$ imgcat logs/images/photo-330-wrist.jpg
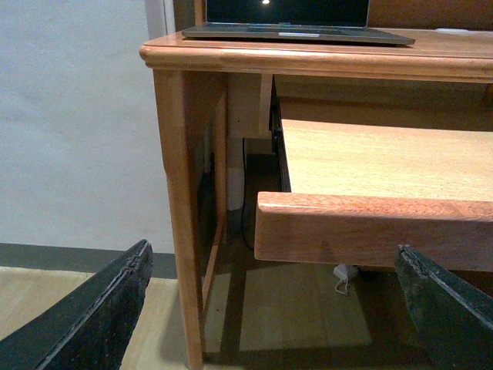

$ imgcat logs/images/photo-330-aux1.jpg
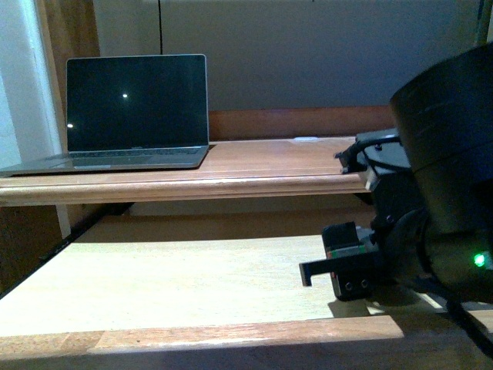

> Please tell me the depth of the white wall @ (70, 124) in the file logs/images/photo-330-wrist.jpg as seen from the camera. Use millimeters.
695 millimeters, roughly.
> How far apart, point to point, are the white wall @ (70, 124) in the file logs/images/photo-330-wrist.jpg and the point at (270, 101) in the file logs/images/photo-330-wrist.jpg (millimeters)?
About 543 millimeters apart.
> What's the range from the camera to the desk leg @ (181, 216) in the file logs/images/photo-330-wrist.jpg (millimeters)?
The camera is 477 millimeters from the desk leg @ (181, 216) in the file logs/images/photo-330-wrist.jpg.
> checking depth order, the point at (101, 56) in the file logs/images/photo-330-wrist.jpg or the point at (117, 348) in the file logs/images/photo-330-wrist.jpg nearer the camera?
The point at (117, 348) in the file logs/images/photo-330-wrist.jpg sits closer.
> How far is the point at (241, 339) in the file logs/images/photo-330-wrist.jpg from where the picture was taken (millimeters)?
Estimated at 804 millimeters.
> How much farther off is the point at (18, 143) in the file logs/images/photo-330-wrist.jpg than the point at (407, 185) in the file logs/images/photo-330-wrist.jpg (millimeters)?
478 millimeters more distance.
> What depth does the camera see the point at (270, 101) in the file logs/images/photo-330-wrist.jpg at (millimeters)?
Somewhere near 365 millimeters.
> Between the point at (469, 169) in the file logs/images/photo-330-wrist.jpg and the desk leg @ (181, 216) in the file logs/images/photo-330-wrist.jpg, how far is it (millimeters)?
Approximately 369 millimeters.
